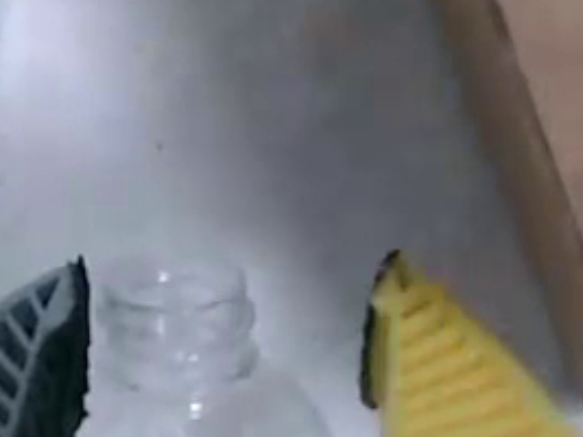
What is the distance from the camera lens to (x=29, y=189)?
0.140 metres

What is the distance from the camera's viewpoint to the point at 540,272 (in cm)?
14.6

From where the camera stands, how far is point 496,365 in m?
0.114

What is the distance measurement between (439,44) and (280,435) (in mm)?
65

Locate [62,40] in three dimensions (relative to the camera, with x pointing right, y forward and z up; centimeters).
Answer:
(-3.1, 13.2, 2.4)

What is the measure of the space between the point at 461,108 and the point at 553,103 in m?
0.015

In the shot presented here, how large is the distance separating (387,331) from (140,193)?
0.043 meters

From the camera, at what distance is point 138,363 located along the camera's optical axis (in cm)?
15.0

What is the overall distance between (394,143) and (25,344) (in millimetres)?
60

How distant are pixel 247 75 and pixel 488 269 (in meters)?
0.046

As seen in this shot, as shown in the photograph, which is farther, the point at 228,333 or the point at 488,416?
the point at 228,333

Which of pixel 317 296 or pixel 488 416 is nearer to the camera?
pixel 488 416

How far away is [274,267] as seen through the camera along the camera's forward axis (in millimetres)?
148

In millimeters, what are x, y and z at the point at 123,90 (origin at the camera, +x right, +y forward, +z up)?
(-23, 135, 18)

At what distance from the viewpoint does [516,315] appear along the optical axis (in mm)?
154

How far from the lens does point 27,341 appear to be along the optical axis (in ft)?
0.361

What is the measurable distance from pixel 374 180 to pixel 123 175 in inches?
1.42

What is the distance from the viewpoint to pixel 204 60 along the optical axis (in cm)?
13.4

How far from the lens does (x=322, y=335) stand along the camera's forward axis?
0.502 ft

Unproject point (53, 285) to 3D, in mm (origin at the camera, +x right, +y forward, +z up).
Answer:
(-30, 122, -8)
